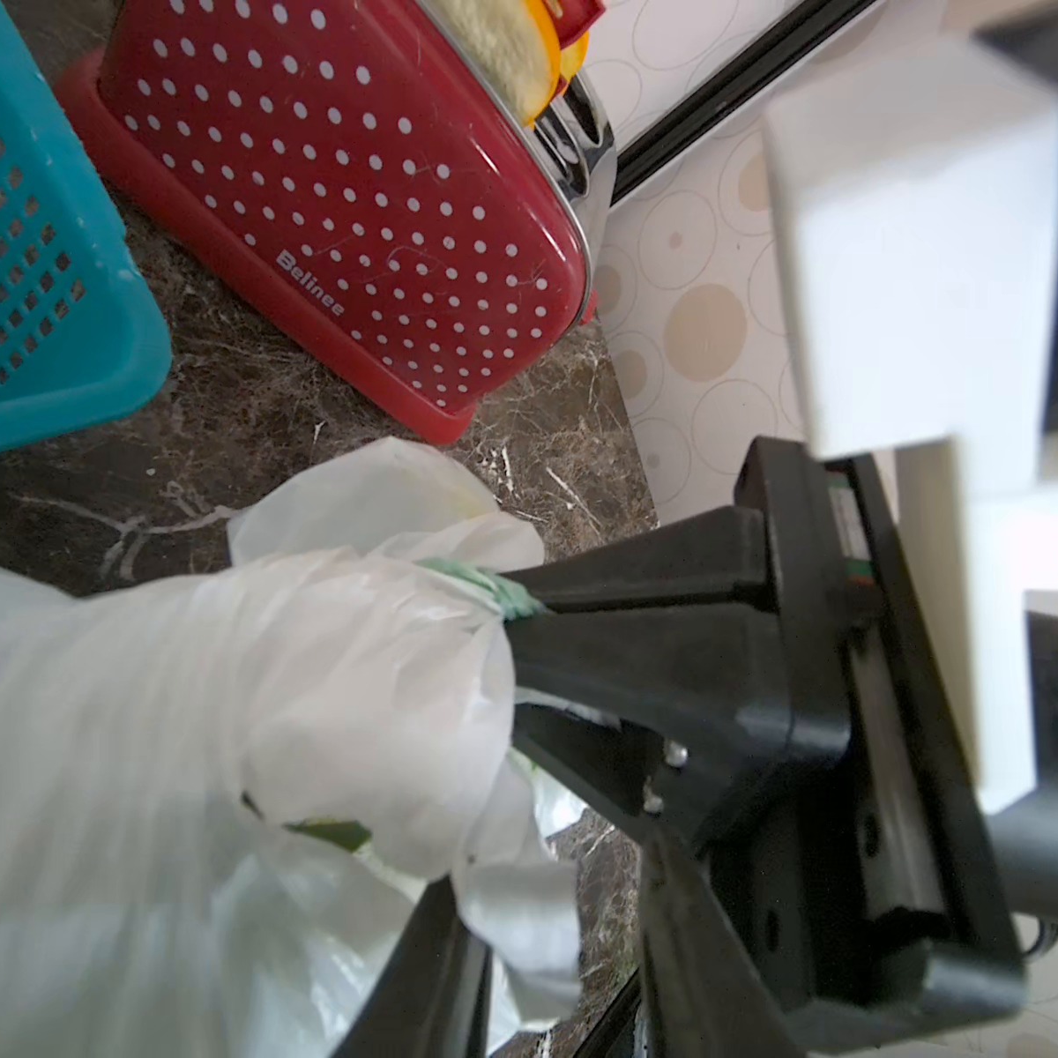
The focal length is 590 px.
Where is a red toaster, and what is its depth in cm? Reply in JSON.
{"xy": [302, 130], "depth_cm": 28.7}
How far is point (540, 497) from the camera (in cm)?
54.9
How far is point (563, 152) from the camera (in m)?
0.333
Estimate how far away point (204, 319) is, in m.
0.354
